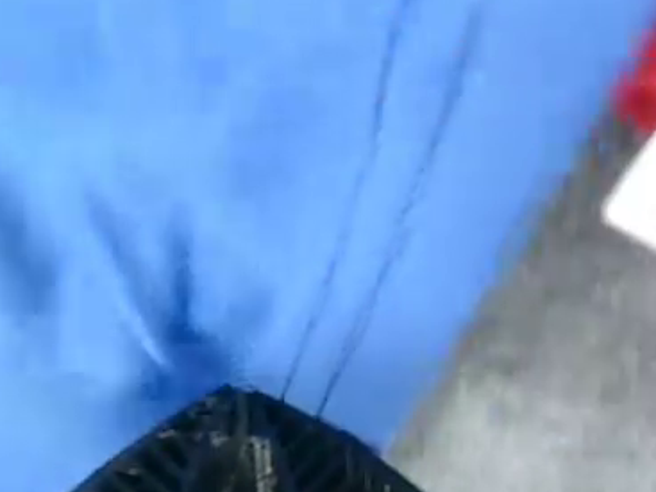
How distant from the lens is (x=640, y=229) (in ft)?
0.342

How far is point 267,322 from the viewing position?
5.21 inches

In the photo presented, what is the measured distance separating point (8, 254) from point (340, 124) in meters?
0.060

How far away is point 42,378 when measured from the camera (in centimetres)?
14.1

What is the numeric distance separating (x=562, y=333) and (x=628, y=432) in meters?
0.023

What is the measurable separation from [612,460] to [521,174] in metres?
0.057

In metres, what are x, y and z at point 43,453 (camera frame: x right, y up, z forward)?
(-0.052, -0.038, 0.146)

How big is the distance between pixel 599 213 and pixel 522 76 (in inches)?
1.03

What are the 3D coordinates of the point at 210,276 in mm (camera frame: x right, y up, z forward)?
(-19, -5, 132)

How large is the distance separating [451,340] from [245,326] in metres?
0.034

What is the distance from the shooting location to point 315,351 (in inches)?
5.23

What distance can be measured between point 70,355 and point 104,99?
45 mm

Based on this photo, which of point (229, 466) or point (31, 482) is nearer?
point (229, 466)

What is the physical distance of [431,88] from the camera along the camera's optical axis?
0.114m

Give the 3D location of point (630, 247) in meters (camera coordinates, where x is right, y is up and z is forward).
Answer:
(0.045, 0.000, 0.124)

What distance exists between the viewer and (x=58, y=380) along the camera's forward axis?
141 millimetres

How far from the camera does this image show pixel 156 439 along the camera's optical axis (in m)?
0.112

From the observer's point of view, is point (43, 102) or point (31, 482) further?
point (31, 482)

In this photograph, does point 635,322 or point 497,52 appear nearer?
point 497,52

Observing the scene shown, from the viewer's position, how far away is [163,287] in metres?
0.133

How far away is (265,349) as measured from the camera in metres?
0.134
